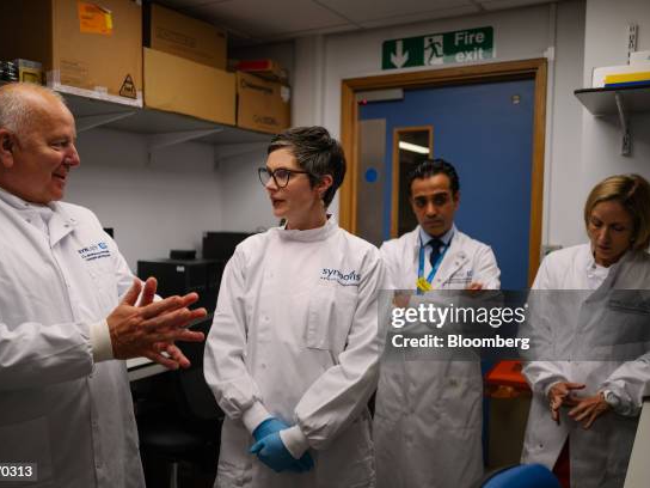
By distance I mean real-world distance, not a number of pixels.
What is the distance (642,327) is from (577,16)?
5.53 feet

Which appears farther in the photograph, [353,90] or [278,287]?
[353,90]

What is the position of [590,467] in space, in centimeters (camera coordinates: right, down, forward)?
(77, 65, 163)

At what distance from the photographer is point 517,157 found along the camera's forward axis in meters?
2.87

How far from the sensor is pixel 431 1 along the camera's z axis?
2.71 metres

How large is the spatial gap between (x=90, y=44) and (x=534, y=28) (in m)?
2.08

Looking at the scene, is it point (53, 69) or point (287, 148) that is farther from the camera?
point (53, 69)

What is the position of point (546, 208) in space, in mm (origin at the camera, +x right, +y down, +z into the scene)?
(1093, -174, 2757)

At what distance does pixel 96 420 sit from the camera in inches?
50.3

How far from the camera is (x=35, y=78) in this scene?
2.05 metres

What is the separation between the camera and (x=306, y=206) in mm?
1536

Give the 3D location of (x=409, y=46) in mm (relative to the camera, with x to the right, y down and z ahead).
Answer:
(462, -1088, 3055)

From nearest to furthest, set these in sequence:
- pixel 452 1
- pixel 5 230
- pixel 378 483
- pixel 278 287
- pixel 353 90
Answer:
pixel 5 230
pixel 278 287
pixel 378 483
pixel 452 1
pixel 353 90

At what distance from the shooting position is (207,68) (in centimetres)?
277

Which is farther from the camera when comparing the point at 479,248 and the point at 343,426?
the point at 479,248

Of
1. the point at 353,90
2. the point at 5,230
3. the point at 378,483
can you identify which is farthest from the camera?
the point at 353,90

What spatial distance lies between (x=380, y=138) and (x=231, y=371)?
2.09m

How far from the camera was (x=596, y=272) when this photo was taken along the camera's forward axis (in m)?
1.73

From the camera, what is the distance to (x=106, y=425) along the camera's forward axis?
131 cm

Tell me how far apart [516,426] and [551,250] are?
0.86m

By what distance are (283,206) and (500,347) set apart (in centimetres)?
130

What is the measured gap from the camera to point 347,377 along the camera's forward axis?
1.40m

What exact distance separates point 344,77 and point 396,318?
182cm
